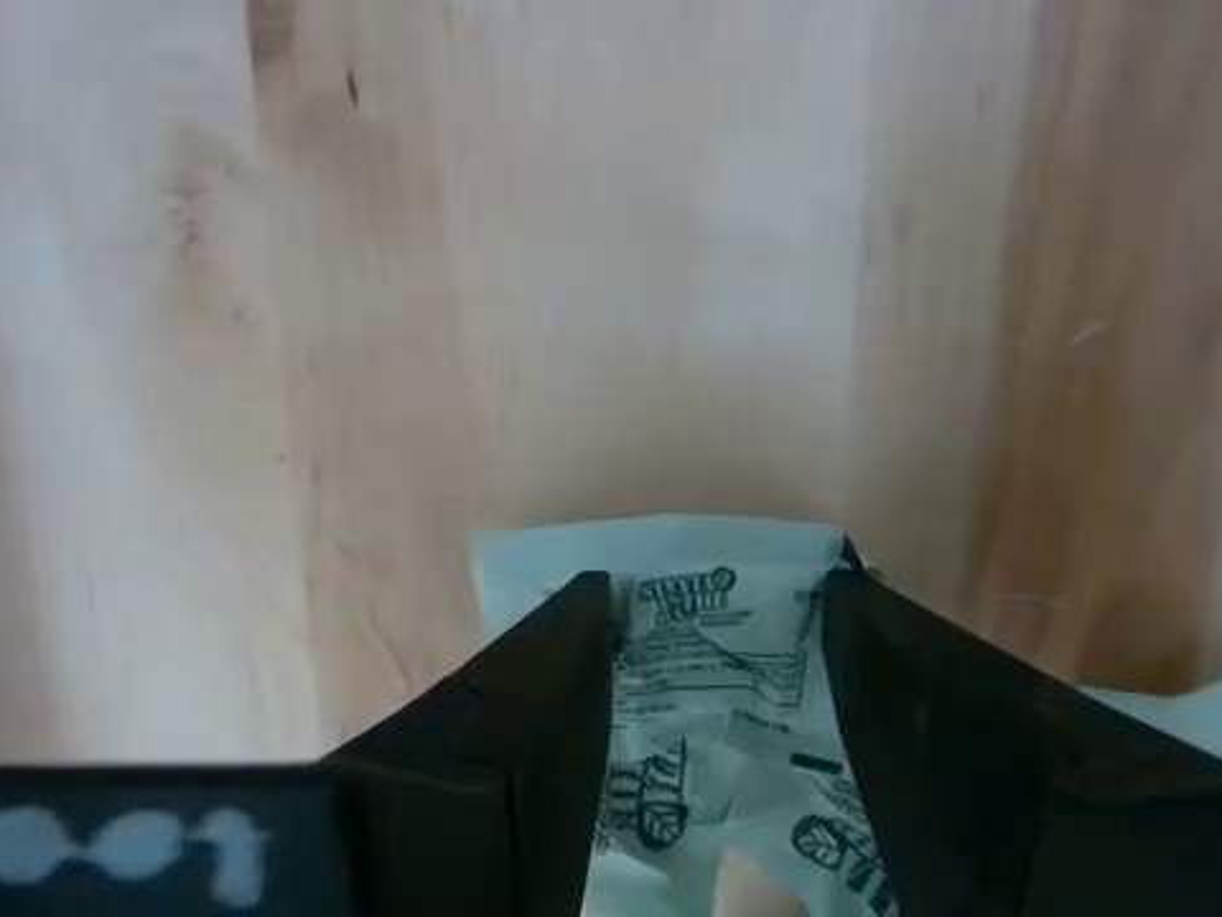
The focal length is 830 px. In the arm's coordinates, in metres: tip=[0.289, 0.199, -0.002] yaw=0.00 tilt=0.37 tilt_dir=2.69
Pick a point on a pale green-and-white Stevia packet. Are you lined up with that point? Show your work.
Pale green-and-white Stevia packet: at (729, 773)
Spot straight below the gripper: (728, 610)
Gap right in the picture ≈ 0.001 m
Gap up in the picture ≈ -0.024 m
Picture right, in the arm's axes = (cos(yaw), sin(yaw)) = (cos(0.00), sin(0.00)) = (1.000, 0.000)
Picture up, in the arm's axes = (-sin(yaw), cos(yaw)) = (0.000, 1.000)
Move = gap right × picture right + gap up × picture up = 0.001 × (1.000, 0.000) + (-0.024) × (0.000, 1.000) = (0.001, -0.024) m
Goal = tip + move = (0.289, 0.199) + (0.001, -0.024) = (0.290, 0.175) m
Distance to move = √(0.001² + (-0.024)²) = 0.024 m
Lined up (within 0.02 m)? 0.024 ≥ 0.02, so no
